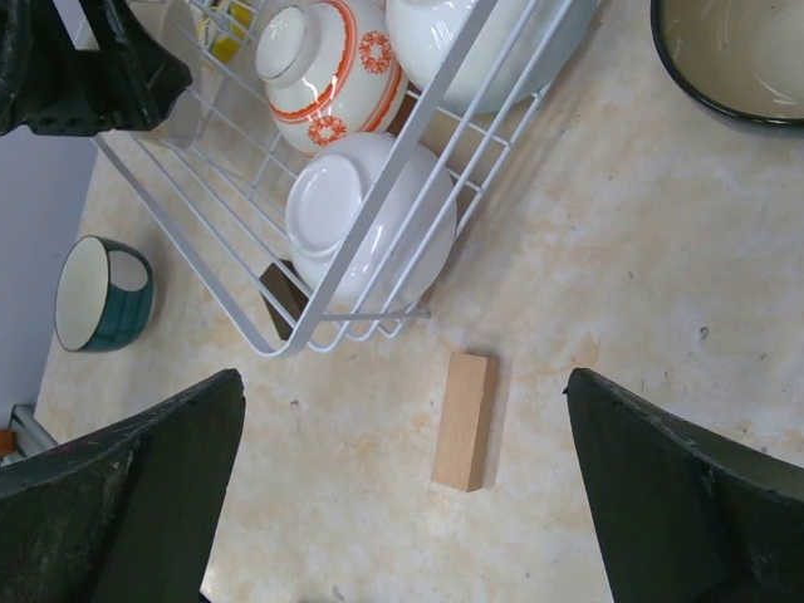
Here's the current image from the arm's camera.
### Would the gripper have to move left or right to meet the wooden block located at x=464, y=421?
Looks like right.

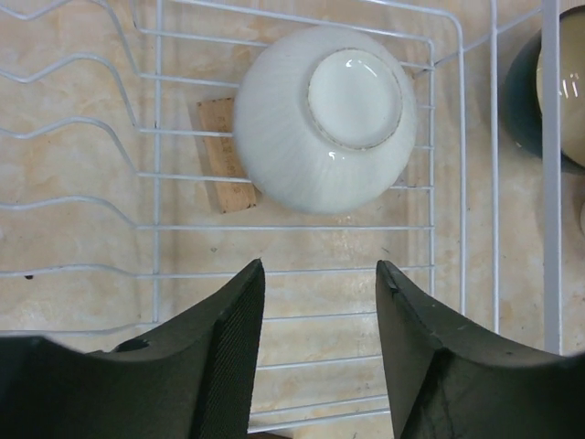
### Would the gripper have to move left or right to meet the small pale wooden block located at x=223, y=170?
Looks like left.

